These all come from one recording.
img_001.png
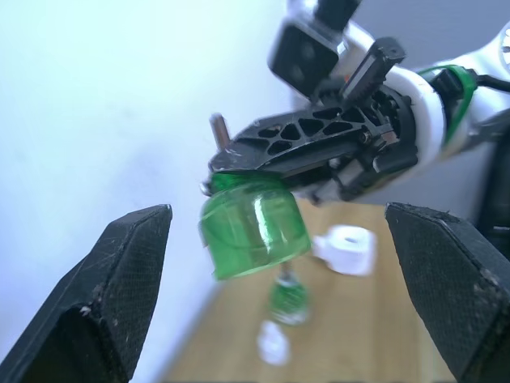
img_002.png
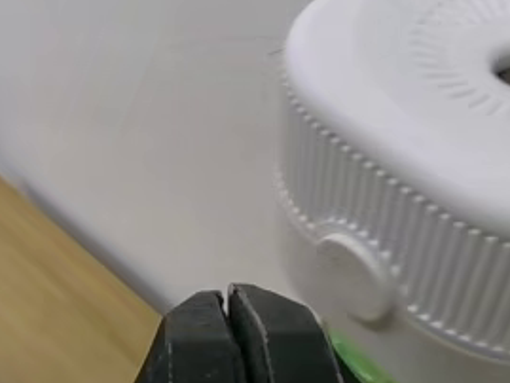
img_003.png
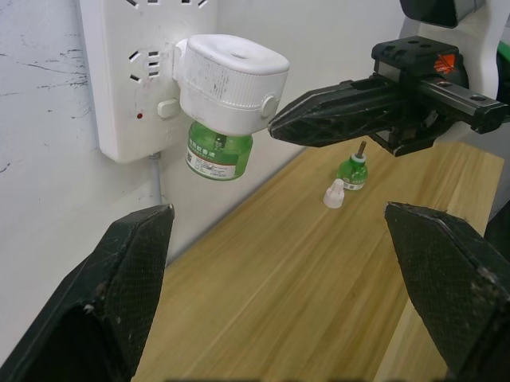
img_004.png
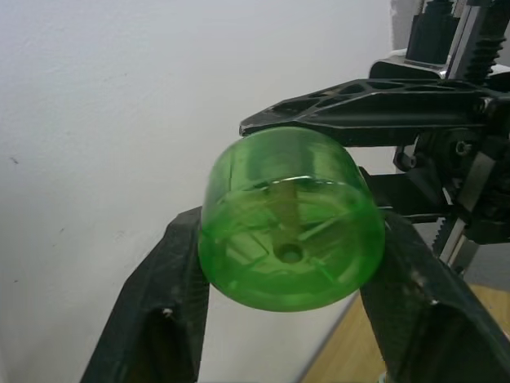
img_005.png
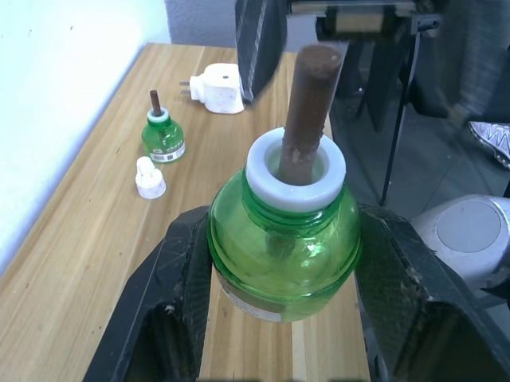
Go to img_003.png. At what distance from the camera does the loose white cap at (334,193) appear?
It's about 45.4 cm away.
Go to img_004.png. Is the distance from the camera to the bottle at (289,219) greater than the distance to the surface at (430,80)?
No
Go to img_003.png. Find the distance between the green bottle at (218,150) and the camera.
Around 19.6 cm.
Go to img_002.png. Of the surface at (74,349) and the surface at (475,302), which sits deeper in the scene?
I'd go with the surface at (74,349).
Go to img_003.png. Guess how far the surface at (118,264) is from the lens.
I'd estimate 6.6 cm.
